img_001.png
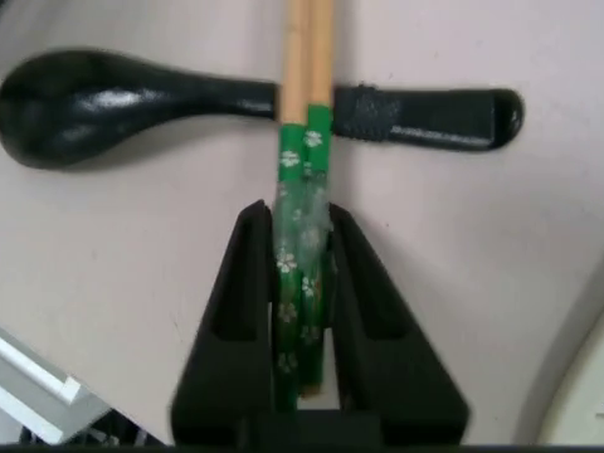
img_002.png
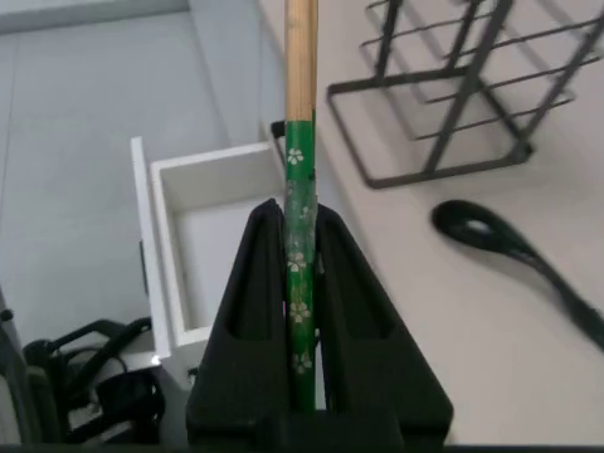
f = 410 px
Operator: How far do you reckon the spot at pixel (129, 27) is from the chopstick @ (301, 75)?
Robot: 182.6 centimeters.
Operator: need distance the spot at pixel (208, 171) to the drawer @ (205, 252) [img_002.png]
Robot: 15.0 centimeters.
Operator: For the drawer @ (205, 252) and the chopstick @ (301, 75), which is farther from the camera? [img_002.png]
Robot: The drawer.
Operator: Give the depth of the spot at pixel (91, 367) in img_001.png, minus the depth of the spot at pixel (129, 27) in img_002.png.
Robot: -147.3 centimeters.
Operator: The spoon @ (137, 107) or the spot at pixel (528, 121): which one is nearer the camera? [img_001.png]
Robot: The spoon @ (137, 107).
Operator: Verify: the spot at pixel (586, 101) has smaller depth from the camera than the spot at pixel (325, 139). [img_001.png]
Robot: No.
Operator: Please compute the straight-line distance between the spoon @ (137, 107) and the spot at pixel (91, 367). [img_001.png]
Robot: 8.9 centimeters.
